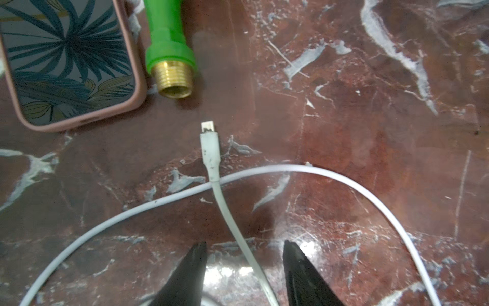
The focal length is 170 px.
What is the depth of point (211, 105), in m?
0.116
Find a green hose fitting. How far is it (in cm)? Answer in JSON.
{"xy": [170, 60], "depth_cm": 9.2}
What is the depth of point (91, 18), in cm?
10.9
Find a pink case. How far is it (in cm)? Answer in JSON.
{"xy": [68, 123], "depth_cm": 10.7}
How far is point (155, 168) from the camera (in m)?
0.114
